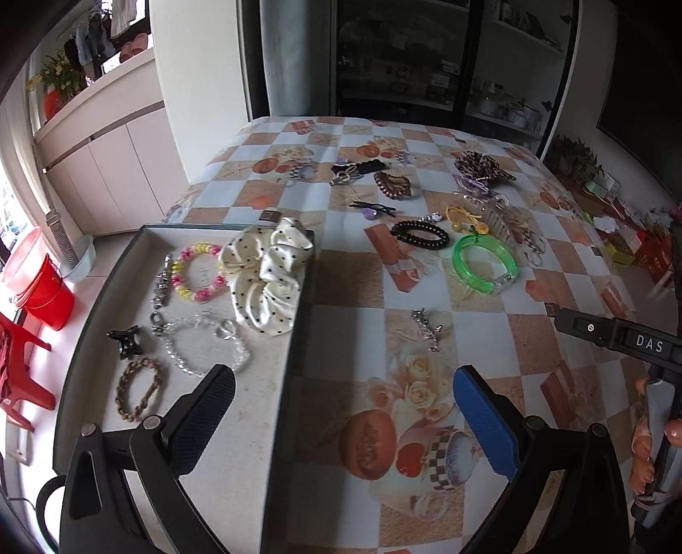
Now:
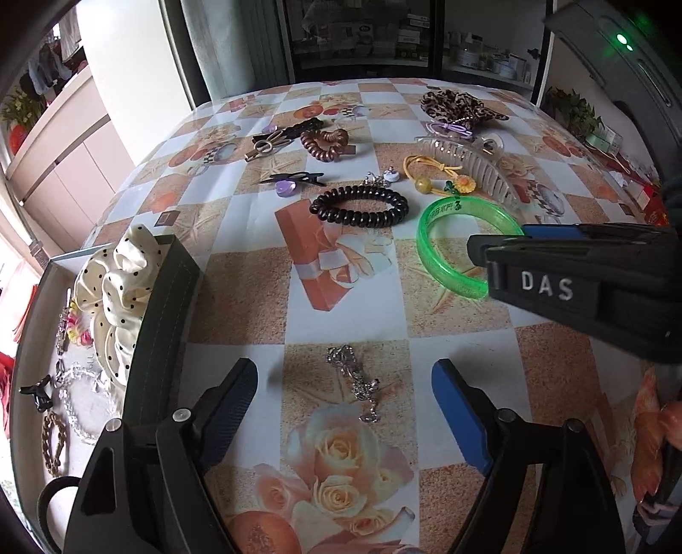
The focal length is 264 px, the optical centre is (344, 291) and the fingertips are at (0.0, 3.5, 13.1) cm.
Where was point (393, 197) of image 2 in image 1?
[440, 232]
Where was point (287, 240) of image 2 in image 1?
[377, 249]
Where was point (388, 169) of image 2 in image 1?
[435, 213]
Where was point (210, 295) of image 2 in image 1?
[326, 275]
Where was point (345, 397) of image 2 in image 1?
[420, 337]
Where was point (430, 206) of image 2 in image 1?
[460, 239]
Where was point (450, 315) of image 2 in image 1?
[473, 301]
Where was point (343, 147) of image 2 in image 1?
[406, 191]
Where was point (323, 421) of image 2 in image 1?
[409, 350]
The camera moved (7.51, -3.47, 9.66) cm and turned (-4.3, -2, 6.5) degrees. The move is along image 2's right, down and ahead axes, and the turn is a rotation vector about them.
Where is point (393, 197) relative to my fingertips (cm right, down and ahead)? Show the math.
Match in image 1: (440, 232)
Lens distortion: too large to triangulate
Estimated depth ≈ 17.2 cm
Right of the camera ≈ 3.4 cm
Down from the camera ≈ -6.5 cm
From the fingertips = (right, down, depth) − fingertips = (3.4, -6.5, 17.2) − (0.0, 3.5, 13.1) = (3.4, -10.0, 4.1) cm
Would the fingertips close on that exact spot? no
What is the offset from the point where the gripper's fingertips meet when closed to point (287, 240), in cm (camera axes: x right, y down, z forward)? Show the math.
Match in image 1: (377, 249)
Lens distortion: small
With the camera's turn undone = (377, 249) rotated by (4.3, 2, -6.5) degrees = (381, 224)
Disparity in x = 381 − 287 = 94 px
Pixels from centre = 381 − 344 = 37 px
Depth = (focal length × move right − pixels from centre × move ahead) ÷ disparity = (264 × 7.51 − 37 × 9.66) ÷ 94 = (1982.64 − 357.42) ÷ 94 = 1625.22 ÷ 94 = 17.3 cm
Right of the camera ≈ -3.8 cm
Down from the camera ≈ -3.5 cm
From the fingertips = (right, down, depth) − fingertips = (-3.8, -3.5, 17.3) − (0.0, 3.5, 13.1) = (-3.8, -7.0, 4.2) cm
Would the fingertips close on that exact spot? no
